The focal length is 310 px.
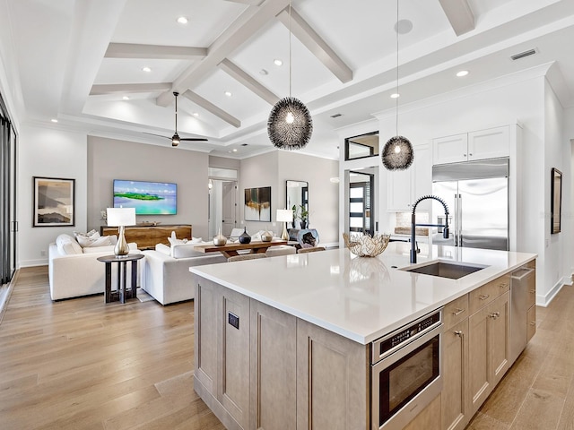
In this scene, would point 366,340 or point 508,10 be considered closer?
point 366,340

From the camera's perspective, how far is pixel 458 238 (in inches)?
176

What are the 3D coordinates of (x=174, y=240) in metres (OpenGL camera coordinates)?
(-1.69, -0.38, -4.58)

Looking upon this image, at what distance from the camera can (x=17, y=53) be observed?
3750mm

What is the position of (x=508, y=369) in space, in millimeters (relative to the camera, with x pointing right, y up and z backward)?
(1787, -1245, -2457)

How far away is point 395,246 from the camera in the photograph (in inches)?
140

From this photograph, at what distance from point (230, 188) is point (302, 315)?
32.1ft

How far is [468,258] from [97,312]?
418 cm

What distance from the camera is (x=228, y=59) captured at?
5270mm

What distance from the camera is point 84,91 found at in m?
5.18

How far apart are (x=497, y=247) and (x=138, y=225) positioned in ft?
24.9

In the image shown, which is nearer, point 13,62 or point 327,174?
point 13,62

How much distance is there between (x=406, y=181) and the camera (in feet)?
17.7

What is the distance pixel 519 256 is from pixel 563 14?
8.30ft

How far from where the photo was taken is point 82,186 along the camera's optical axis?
709 cm

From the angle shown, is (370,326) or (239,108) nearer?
(370,326)

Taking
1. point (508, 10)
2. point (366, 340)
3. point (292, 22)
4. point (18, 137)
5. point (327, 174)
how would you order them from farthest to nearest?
point (327, 174) → point (18, 137) → point (292, 22) → point (508, 10) → point (366, 340)

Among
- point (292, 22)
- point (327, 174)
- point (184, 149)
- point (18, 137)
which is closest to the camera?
point (292, 22)

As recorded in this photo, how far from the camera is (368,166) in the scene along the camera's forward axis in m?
6.54

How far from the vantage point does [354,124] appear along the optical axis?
21.7 ft

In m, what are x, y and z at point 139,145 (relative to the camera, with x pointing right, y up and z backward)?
(-3.88, 1.83, -8.02)

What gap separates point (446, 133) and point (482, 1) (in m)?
2.07

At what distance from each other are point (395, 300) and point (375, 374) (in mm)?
402
